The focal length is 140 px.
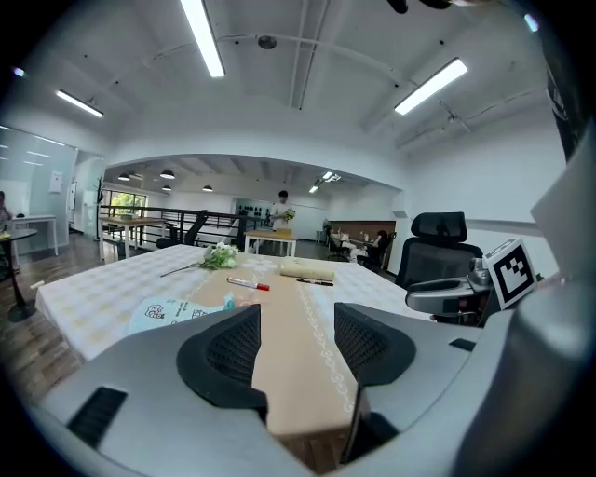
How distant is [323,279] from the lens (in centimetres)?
57.2

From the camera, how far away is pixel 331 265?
84.4 centimetres

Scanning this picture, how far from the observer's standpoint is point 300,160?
2.691 m

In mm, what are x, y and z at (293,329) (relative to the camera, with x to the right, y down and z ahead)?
(-8, 197, 271)

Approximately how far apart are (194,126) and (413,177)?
5427mm

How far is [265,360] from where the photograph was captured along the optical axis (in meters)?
0.184

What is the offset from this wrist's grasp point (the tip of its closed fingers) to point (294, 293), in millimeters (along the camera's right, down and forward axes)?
(-18, 128, 326)

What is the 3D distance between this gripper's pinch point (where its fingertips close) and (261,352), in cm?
18.2

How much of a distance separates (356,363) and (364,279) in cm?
66.5

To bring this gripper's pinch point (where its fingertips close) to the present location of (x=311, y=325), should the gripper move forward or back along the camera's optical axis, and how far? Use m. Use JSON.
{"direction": "forward", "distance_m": 0.179}

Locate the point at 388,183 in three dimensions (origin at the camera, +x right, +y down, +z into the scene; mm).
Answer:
(2251, -1333, 3010)

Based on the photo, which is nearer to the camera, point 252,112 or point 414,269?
point 414,269

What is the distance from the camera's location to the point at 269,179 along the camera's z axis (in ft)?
15.995

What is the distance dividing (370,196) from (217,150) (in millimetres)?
4685

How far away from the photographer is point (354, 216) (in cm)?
496.1

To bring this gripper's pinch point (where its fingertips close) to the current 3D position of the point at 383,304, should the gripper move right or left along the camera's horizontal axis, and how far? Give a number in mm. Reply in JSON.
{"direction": "right", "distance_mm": 276}

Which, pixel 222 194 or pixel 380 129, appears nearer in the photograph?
pixel 380 129

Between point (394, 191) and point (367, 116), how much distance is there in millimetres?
2074

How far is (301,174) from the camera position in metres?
4.950

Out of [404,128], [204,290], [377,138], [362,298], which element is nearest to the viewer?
[204,290]

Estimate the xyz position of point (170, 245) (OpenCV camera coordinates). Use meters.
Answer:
(-2.027, 0.124, 1.805)

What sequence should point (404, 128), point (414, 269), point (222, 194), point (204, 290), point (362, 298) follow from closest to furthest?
1. point (204, 290)
2. point (362, 298)
3. point (414, 269)
4. point (404, 128)
5. point (222, 194)

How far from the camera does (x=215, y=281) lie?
1.385 ft

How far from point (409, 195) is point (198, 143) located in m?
5.154

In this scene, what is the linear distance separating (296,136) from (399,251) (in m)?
3.713

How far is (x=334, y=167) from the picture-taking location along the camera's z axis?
2.799 m

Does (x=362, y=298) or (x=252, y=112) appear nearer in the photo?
(x=362, y=298)
